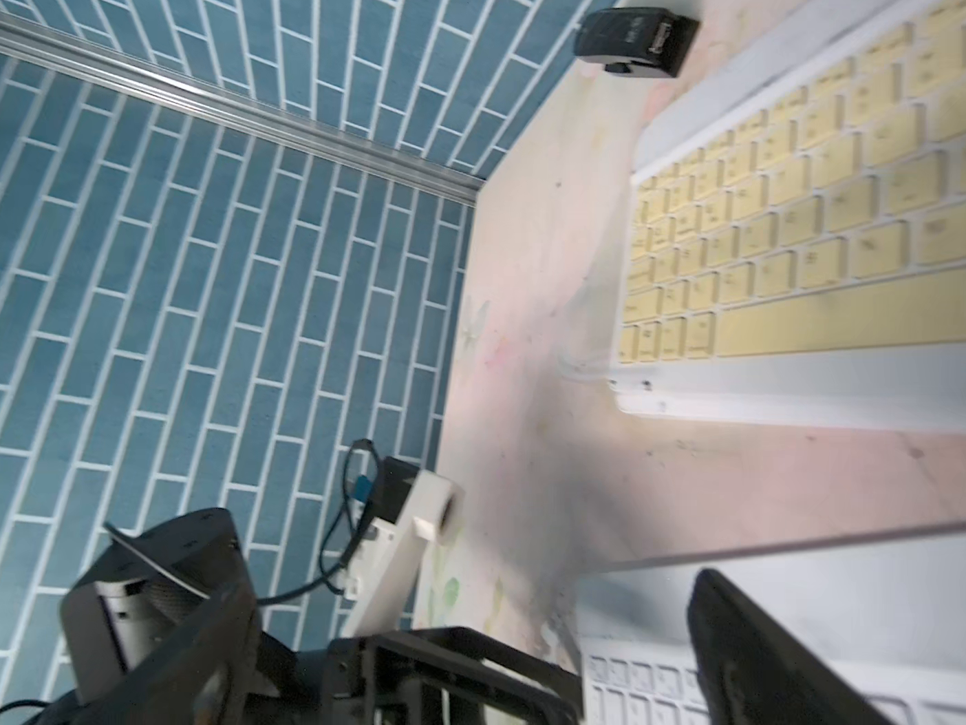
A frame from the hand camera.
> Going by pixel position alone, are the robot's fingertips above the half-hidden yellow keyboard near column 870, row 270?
No.
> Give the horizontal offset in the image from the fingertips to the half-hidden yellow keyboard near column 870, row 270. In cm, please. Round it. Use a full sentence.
In the left-right direction, the half-hidden yellow keyboard near column 870, row 270 is displaced from the claw by 12 cm to the right.
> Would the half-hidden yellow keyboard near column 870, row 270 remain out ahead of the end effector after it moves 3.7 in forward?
No.
